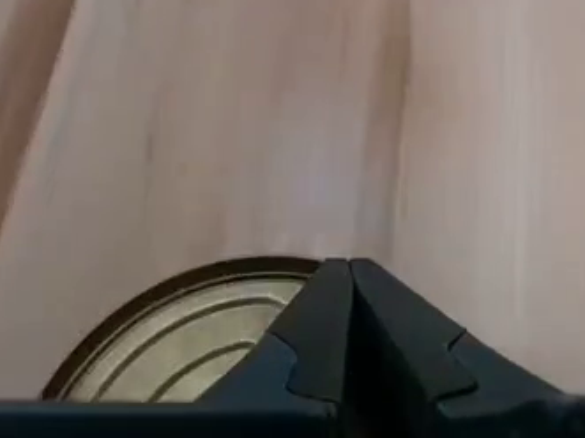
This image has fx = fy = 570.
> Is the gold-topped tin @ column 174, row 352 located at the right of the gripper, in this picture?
No.
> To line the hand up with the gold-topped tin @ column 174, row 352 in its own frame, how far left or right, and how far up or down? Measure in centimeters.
left: 3.9 / down: 2.3
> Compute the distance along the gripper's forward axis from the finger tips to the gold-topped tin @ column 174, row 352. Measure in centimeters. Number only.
1.2
